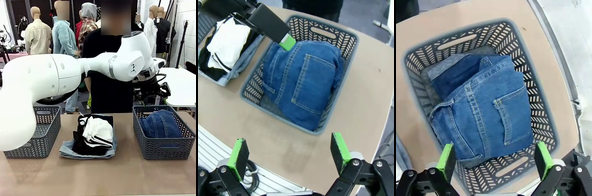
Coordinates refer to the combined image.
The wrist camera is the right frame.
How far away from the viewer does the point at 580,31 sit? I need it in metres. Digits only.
1.197
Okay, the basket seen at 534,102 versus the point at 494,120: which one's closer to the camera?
point at 494,120
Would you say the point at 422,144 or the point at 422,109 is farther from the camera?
point at 422,144
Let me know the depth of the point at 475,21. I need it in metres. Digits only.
0.370
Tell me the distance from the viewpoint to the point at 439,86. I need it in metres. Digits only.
0.330
